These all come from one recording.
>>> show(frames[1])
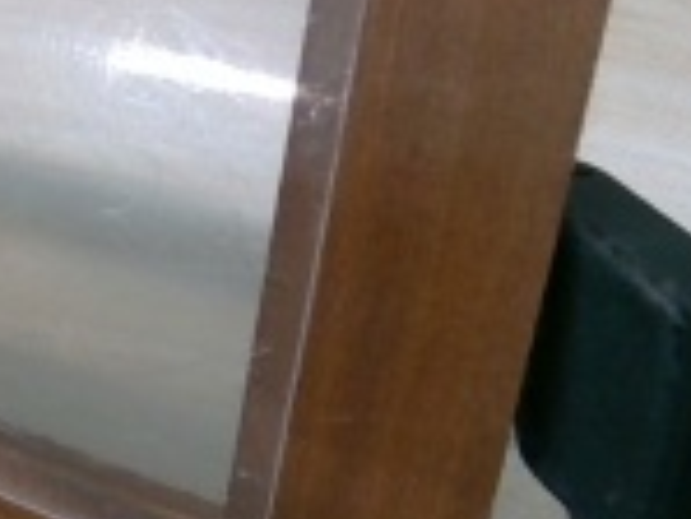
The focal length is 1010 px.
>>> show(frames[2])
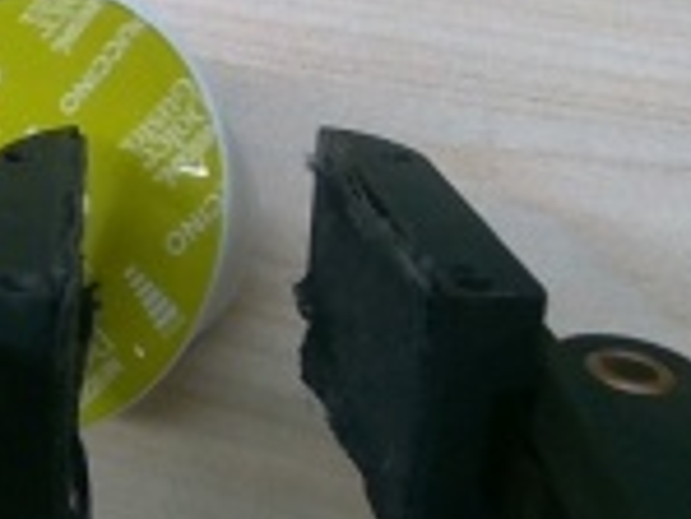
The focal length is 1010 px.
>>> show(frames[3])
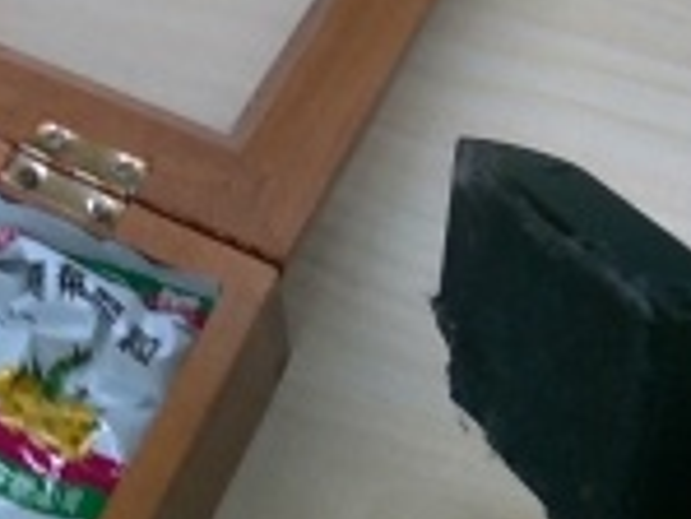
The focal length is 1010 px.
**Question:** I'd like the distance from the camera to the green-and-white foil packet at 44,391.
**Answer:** Roughly 170 mm.

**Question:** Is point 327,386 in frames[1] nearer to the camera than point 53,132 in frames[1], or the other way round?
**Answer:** That would be point 327,386 in frames[1].

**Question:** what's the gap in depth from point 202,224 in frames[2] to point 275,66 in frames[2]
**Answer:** The gap is 65 mm.

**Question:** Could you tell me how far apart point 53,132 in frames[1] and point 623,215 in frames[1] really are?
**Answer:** Around 136 mm.

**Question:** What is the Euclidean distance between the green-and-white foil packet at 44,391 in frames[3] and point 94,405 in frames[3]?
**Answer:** Straight line: 9 mm.

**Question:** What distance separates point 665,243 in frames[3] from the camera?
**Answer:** Roughly 85 mm from the viewpoint.

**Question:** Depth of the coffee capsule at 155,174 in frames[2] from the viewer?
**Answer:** That's 94 mm.

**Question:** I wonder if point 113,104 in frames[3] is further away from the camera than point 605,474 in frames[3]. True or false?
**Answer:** true

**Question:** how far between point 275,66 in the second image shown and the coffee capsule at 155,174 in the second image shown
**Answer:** About 69 mm.

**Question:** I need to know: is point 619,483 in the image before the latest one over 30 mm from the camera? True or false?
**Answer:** true

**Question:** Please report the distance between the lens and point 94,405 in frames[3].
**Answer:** I'd estimate 171 mm.

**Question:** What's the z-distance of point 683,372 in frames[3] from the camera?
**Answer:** Around 78 mm.

